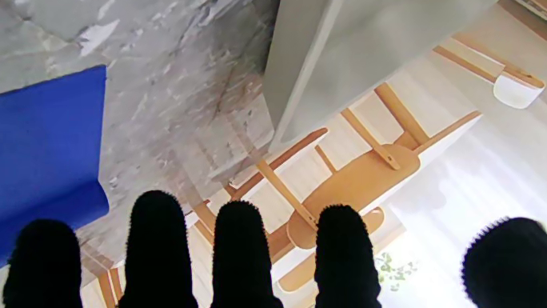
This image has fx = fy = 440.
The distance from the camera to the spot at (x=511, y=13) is 58 cm.
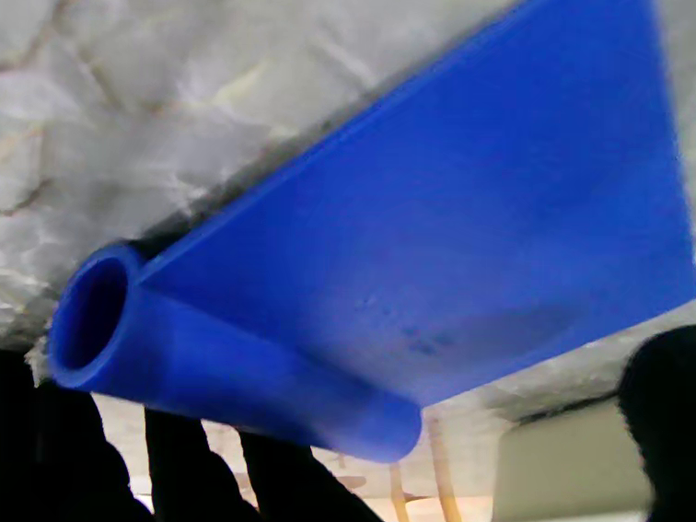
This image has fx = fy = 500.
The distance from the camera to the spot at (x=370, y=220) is 7 cm.
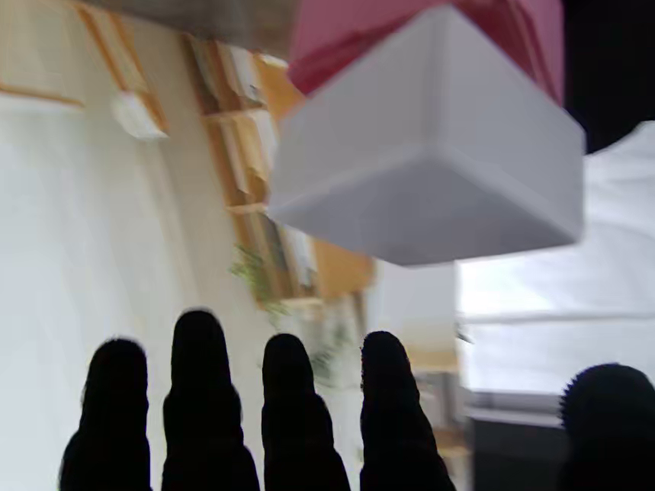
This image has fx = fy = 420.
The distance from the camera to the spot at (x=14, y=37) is 35 cm.
